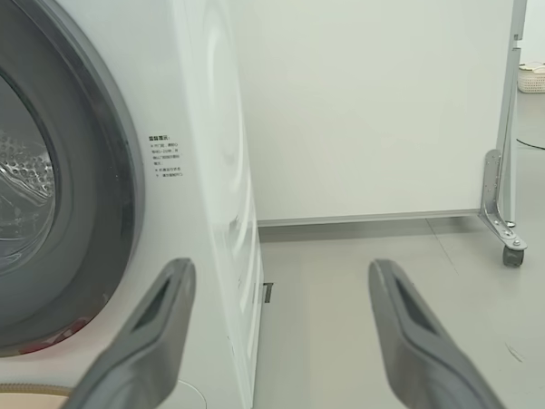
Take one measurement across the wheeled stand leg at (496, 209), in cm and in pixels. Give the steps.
Real span: about 25.9 cm
Opposite edges: (484, 164), (512, 266)
Apparent span = sqrt((512 - 484)^2 + (266 - 164)^2) = 106 px
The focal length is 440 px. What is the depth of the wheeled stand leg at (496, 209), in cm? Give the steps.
Depth = focal length * real span / apparent span = 440 * 25.9 / 106 = 107.5 cm
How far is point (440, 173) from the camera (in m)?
1.103
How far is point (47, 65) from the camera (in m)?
0.398
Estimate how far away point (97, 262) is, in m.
0.498
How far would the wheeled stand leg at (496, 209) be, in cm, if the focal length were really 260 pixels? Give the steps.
Depth = focal length * real span / apparent span = 260 * 25.9 / 106 = 63.5 cm
